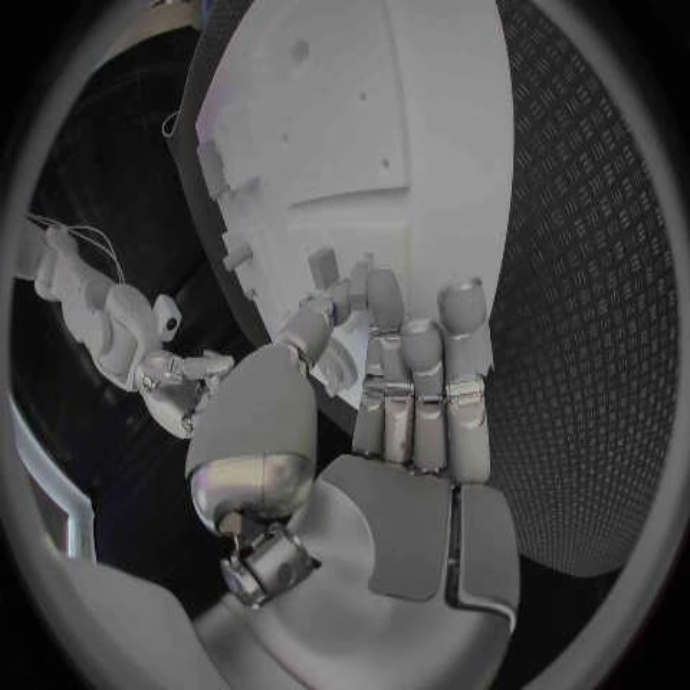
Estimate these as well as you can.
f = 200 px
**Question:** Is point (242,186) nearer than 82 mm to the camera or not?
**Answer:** nope

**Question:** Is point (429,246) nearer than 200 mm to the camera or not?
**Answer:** yep

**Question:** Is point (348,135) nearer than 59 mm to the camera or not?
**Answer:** nope

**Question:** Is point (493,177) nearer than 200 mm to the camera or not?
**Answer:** yep

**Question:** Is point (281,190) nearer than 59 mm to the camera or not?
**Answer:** nope

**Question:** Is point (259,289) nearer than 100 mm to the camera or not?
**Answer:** nope

